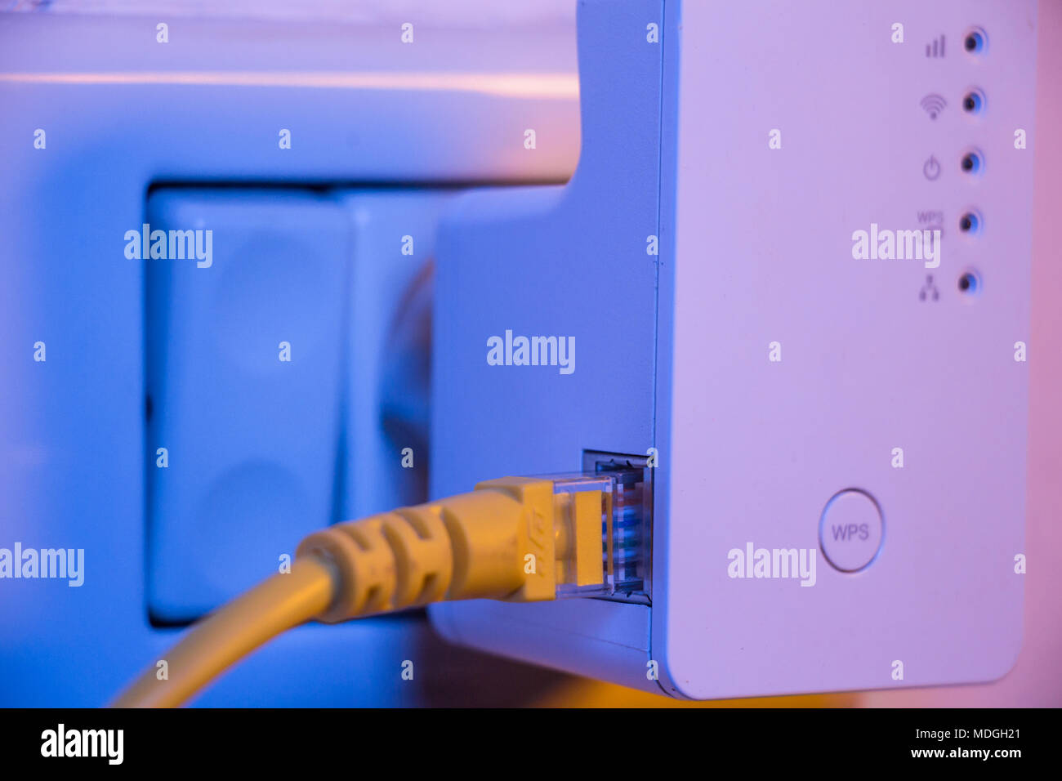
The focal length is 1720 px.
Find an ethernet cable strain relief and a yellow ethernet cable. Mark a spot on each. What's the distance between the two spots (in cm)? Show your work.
Ethernet cable strain relief: at (443, 551), depth ≈ 16.0 cm
Yellow ethernet cable: at (430, 566), depth ≈ 15.9 cm
Offset across the image ≈ 0.2 cm
Depth offset = 16.0 − 15.9 = 0.1 cm
Straight-line distance = √(offset across the image² + depth offset²) = √(0.2² + 0.1²) = 0.2 cm
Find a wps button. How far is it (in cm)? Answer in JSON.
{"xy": [850, 530], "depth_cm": 16.8}
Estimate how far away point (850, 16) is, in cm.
16.8
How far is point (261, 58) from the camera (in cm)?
19.1
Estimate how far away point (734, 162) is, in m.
0.16
